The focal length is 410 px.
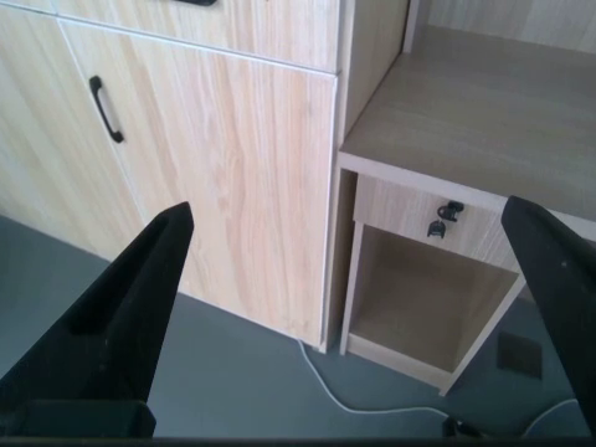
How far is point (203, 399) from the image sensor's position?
1037 millimetres

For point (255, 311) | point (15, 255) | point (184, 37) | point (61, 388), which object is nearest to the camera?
point (61, 388)

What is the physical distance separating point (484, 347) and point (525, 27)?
2.574ft

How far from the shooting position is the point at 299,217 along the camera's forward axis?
0.70m

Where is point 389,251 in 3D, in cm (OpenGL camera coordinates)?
(26.2, -8.1, -115.3)

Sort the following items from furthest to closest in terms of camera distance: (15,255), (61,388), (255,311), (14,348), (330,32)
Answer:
(15,255) → (14,348) → (255,311) → (330,32) → (61,388)

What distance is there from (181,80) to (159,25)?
3.01 inches

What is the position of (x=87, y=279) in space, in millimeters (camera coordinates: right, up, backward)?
(-660, -179, -1279)

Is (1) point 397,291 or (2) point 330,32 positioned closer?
(2) point 330,32

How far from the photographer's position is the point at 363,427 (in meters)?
0.98

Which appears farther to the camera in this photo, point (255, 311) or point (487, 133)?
point (255, 311)

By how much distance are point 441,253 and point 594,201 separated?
649 millimetres

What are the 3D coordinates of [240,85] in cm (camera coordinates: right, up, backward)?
(-7.9, 19.0, -56.0)

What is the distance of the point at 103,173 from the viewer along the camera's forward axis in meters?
0.88

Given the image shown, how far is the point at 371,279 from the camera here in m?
1.09

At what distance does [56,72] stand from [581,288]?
837 millimetres

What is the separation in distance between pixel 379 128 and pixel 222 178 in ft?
0.93

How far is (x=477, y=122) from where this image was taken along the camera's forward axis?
61.0 cm

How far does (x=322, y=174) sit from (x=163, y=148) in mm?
306

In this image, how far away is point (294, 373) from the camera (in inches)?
42.05

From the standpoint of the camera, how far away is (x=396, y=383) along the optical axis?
3.405 ft

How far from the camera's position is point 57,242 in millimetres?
1383
